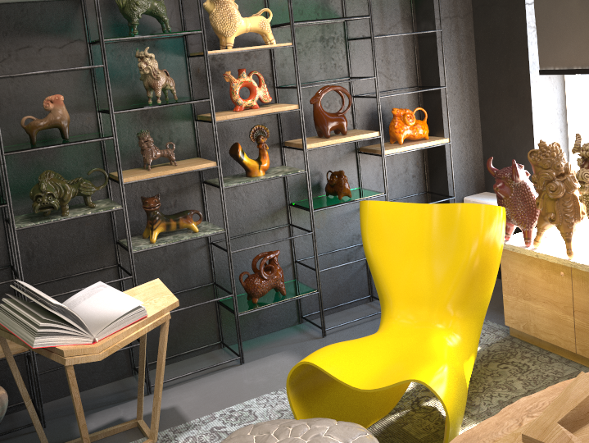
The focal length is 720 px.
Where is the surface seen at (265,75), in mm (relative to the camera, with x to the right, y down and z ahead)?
(-160, -811, 3970)

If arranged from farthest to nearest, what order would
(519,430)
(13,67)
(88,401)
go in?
(88,401) → (13,67) → (519,430)

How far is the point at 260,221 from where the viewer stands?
4.10m

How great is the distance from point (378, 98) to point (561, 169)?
116cm

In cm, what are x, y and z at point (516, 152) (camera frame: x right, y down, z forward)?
(133, -41, 431)

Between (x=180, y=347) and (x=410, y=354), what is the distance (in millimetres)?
1535

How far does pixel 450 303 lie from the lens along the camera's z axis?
10.0 ft

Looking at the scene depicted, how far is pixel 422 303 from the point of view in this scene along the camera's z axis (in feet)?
10.3

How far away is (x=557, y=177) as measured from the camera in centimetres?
328

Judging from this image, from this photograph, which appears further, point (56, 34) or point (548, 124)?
point (548, 124)

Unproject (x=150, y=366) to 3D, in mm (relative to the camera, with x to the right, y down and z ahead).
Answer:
(-758, 753, 3940)

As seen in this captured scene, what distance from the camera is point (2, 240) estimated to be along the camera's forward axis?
347 centimetres

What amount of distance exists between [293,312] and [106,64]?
1827 millimetres

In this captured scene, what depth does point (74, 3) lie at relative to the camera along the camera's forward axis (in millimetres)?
3426

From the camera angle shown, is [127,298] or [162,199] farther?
[162,199]

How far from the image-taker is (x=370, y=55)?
4272 millimetres

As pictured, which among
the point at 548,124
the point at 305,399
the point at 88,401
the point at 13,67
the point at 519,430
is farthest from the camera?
the point at 548,124

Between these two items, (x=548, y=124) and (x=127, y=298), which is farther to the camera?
(x=548, y=124)

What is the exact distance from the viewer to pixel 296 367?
284 cm

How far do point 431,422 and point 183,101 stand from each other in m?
1.83

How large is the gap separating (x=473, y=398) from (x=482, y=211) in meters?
0.86

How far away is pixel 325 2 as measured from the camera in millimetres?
4069

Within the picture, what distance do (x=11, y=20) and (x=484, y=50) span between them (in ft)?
8.84
